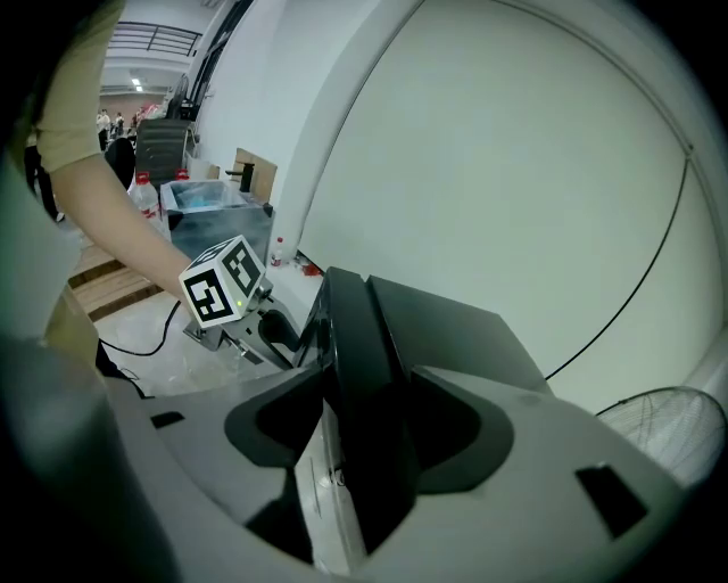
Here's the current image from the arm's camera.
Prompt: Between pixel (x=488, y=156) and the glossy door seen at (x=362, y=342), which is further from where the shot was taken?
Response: pixel (x=488, y=156)

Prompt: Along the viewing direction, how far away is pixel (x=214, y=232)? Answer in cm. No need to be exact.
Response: 61

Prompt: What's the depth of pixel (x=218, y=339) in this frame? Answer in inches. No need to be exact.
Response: 6

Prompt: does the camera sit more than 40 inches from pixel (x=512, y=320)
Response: no

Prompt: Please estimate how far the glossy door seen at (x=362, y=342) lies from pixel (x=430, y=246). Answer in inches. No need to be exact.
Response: 30

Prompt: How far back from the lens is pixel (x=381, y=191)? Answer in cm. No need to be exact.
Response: 79

